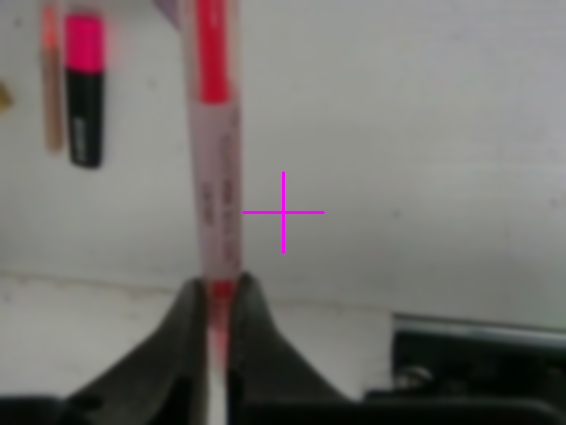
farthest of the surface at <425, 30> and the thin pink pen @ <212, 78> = surface at <425, 30>
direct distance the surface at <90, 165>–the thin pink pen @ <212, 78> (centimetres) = 34
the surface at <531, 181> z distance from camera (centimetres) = 34
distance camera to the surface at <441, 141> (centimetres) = 34
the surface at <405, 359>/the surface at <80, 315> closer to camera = surface at <405, 359>
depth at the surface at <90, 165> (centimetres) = 41
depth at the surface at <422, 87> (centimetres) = 33
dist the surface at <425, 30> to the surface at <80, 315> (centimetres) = 36
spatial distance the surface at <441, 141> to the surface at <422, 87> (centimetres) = 3
